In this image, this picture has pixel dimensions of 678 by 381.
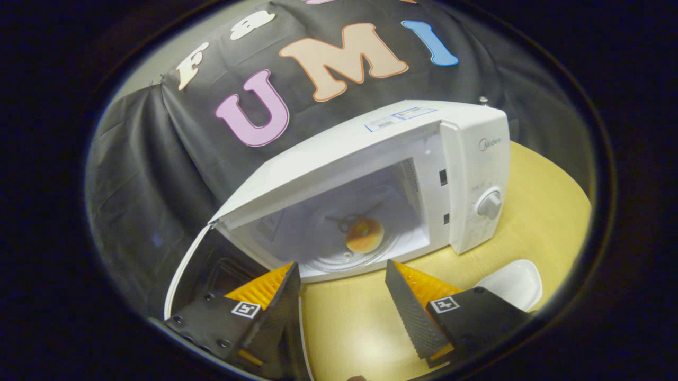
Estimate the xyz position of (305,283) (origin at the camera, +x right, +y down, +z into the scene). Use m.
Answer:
(-0.077, 0.236, 0.343)

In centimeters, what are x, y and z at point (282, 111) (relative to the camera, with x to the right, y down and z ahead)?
(-20.4, -34.2, 51.3)

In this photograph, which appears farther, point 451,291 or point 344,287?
point 344,287

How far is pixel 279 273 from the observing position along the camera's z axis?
0.399ft

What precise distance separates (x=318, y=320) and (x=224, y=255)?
229 millimetres

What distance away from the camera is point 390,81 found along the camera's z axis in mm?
430

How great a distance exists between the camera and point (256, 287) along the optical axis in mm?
92

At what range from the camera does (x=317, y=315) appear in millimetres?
258

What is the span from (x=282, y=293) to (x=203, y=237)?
159 mm

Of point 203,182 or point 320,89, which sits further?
point 203,182

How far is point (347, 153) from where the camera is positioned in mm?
159

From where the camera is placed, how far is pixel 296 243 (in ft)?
1.294

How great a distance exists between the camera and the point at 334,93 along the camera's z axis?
18.48 inches

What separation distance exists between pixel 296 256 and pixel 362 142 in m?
0.321

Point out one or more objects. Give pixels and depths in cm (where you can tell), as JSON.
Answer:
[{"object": "white plate", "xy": [516, 283]}, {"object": "table", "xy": [541, 211]}, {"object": "microwave", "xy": [371, 174]}, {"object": "door", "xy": [183, 270]}, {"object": "glass turntable", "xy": [339, 248]}, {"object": "food", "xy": [364, 235], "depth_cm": 33.4}]

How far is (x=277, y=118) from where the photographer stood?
1.740ft

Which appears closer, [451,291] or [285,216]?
[451,291]

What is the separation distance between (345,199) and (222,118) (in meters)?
0.641
